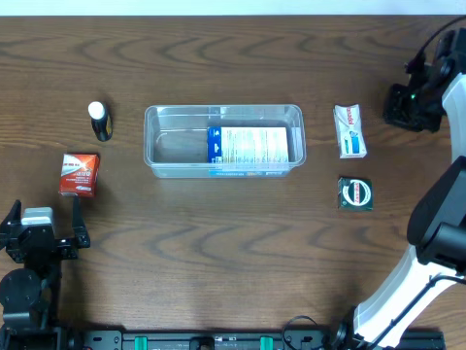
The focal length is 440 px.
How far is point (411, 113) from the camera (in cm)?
77.2
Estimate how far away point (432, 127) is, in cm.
79.5
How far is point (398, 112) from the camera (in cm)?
79.7
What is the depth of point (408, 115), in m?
0.783
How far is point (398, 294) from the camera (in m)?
0.598
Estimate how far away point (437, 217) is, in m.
0.510
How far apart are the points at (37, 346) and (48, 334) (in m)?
0.039
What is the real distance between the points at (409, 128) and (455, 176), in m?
0.354
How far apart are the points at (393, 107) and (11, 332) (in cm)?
73.6
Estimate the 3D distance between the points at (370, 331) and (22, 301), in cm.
49.8
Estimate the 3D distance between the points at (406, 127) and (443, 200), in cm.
35.3
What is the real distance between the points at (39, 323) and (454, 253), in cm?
53.8
